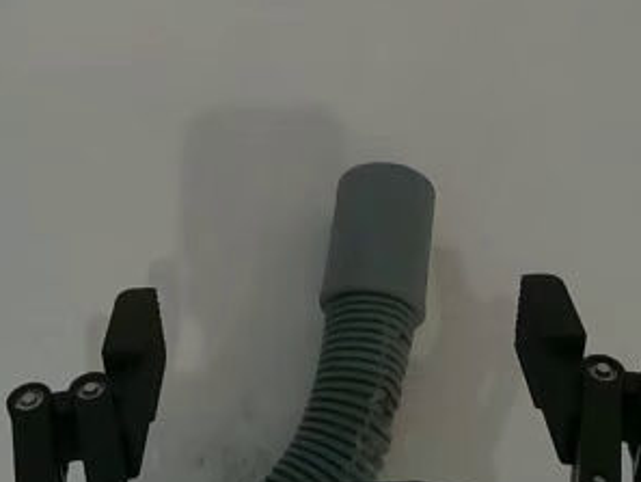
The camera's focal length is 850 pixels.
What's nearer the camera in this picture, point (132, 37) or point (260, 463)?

Point (260, 463) is closer to the camera.

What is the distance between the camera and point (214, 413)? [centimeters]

That's 22.7 cm.

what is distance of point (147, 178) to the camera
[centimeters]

Close to 25.2 cm.

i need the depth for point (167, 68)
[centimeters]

I'd estimate 26.8 cm.

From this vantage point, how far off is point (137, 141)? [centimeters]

It's about 25.7 cm away.

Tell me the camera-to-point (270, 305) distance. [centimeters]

About 24.1 cm.

